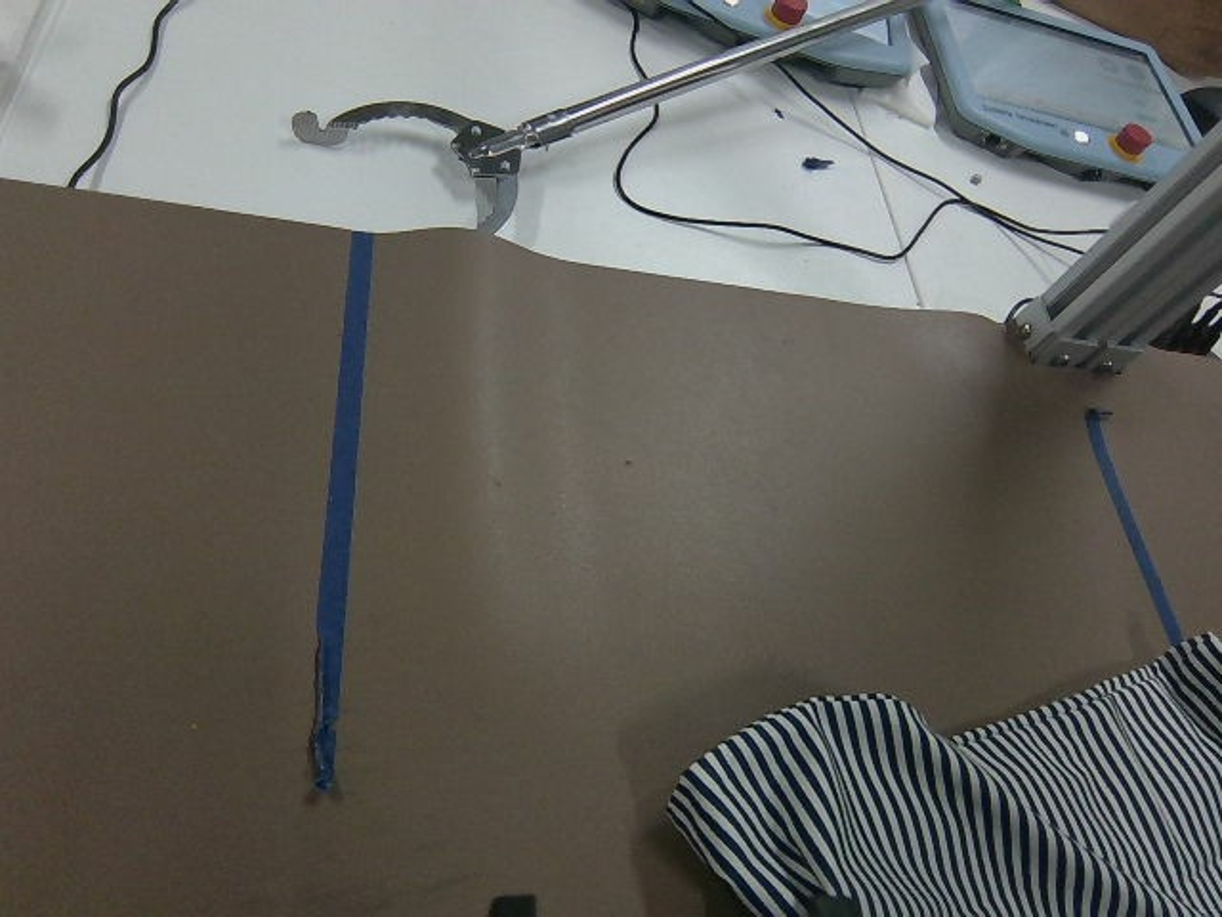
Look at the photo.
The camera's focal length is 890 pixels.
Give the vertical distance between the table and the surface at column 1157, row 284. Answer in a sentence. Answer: Its height is 77 mm.
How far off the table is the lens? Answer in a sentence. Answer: It's 323 mm up.
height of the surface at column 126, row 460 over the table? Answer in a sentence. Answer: Its height is 0 mm.
